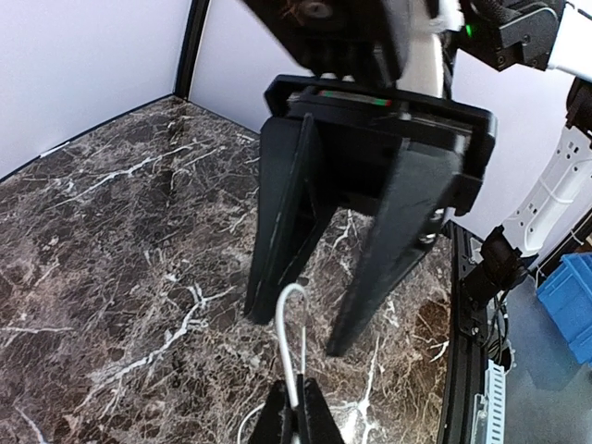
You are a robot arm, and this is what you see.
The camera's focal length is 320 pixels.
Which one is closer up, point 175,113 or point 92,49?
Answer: Point 92,49
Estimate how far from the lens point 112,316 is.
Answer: About 11.6 inches
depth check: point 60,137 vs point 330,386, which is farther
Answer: Point 60,137
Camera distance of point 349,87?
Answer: About 4.8 inches
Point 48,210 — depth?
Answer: About 13.8 inches
